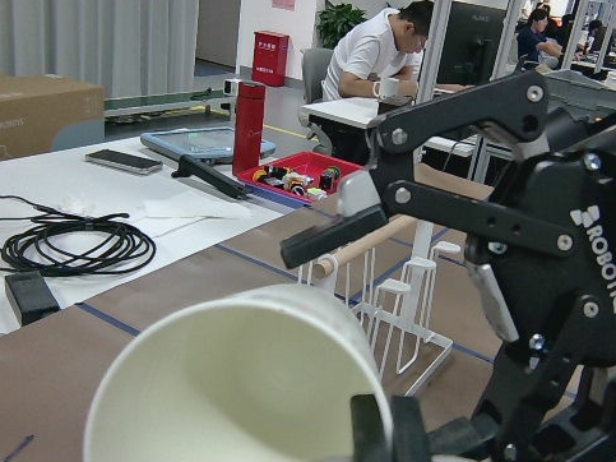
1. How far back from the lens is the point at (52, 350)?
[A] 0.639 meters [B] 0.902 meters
[A] 0.639 meters
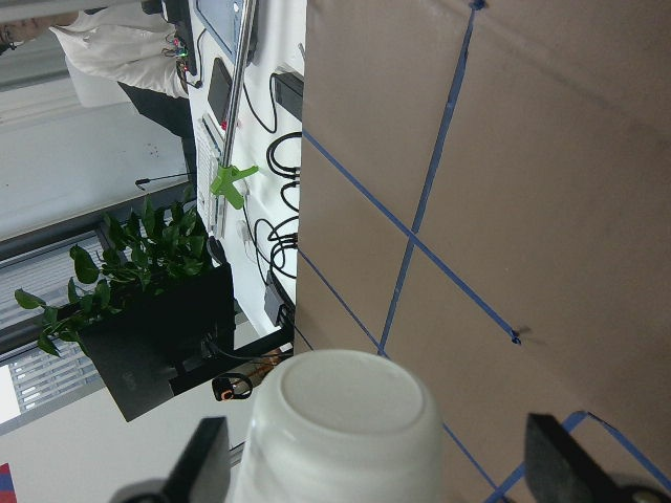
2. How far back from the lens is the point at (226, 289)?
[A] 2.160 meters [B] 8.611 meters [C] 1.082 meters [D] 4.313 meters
[C] 1.082 meters
